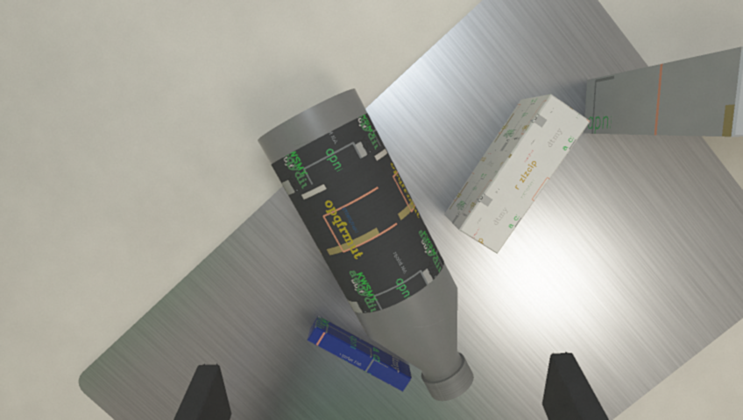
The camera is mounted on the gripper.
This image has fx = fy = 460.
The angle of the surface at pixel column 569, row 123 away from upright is 90°.
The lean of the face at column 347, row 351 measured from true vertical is 89°.
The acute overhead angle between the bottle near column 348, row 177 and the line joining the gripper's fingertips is 65°.
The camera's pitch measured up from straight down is 10°.
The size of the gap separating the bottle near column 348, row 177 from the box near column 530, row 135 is 1.5 centimetres.
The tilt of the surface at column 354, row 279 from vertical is 55°.
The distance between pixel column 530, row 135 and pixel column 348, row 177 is 10.1 centimetres.
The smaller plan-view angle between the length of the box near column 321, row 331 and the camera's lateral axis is 31°.
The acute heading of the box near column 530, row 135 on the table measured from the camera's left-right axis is 58°.
